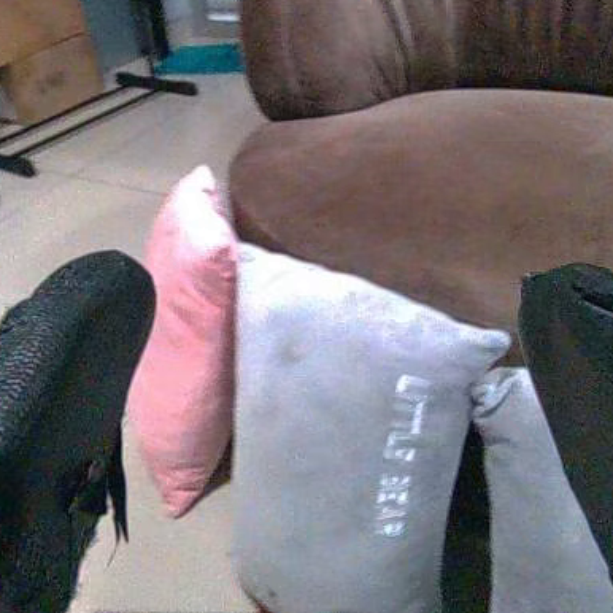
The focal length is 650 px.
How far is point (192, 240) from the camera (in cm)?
71.9
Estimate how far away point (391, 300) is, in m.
0.555
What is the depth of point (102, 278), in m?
0.088
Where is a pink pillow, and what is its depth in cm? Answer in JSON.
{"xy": [180, 402], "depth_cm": 78.4}
